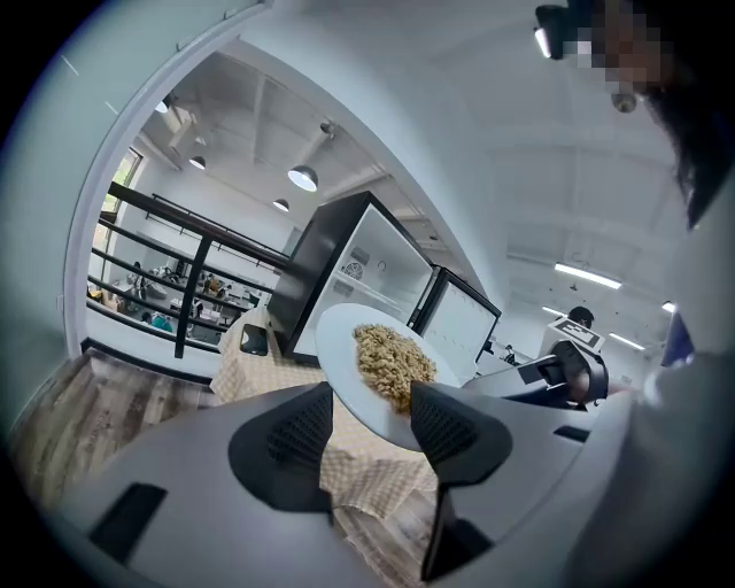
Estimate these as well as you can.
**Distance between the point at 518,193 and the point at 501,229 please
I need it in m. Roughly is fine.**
0.88

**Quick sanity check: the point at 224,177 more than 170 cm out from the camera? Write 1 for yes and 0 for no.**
1

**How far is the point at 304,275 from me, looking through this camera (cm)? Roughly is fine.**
47

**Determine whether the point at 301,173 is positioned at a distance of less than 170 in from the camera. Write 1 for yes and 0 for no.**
1

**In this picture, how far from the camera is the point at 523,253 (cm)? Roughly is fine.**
320

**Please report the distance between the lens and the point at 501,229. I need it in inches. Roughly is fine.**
115

